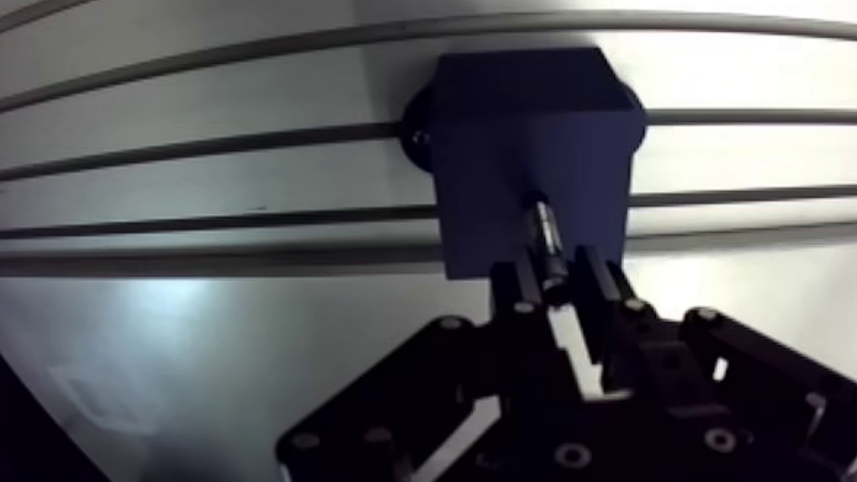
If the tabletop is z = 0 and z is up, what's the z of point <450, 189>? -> around 0.069 metres
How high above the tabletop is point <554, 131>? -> around 0.069 metres
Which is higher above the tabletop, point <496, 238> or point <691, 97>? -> point <496, 238>
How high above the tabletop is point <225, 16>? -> around 0.000 metres
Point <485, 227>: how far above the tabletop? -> around 0.069 metres
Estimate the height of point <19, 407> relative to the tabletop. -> around 0.018 metres
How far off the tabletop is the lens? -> around 0.247 metres
